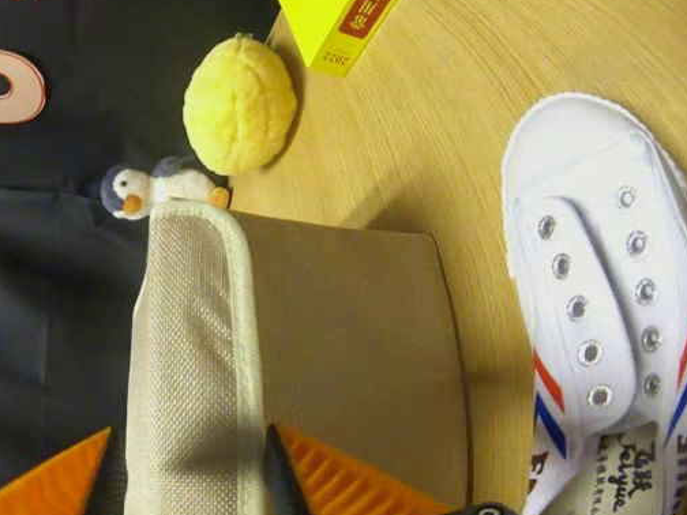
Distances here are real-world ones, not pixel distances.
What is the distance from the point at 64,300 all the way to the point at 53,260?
12.5 cm

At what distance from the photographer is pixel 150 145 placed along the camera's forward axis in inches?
35.24

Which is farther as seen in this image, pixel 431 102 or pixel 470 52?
pixel 431 102

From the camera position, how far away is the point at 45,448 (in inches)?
30.58

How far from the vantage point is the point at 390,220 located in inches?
13.11

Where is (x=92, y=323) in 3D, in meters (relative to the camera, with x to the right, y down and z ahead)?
(-0.604, 0.195, 0.959)

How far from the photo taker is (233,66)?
1.431 feet

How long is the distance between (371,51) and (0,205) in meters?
1.057

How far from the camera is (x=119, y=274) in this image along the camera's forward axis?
103.7 cm

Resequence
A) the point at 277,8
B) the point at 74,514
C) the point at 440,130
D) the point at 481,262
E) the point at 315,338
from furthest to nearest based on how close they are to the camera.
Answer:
the point at 277,8 → the point at 440,130 → the point at 481,262 → the point at 315,338 → the point at 74,514

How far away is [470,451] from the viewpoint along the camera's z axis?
0.225 metres

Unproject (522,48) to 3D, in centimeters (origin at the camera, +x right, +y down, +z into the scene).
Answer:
(11.8, -13.3, 22.3)

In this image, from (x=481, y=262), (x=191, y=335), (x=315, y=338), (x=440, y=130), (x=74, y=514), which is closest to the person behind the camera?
(x=74, y=514)

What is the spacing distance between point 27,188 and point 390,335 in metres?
1.140

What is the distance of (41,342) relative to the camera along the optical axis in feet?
2.846

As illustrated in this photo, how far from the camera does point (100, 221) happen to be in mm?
1029

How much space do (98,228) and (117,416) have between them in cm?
56.2

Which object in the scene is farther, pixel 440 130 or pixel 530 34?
pixel 440 130

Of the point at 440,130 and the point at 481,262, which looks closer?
the point at 481,262

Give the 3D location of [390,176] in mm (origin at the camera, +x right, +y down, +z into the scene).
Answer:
(38, -69, 339)

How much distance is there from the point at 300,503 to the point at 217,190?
2.107 feet

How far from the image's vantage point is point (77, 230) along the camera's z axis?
0.997 m

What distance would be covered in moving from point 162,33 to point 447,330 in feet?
2.263
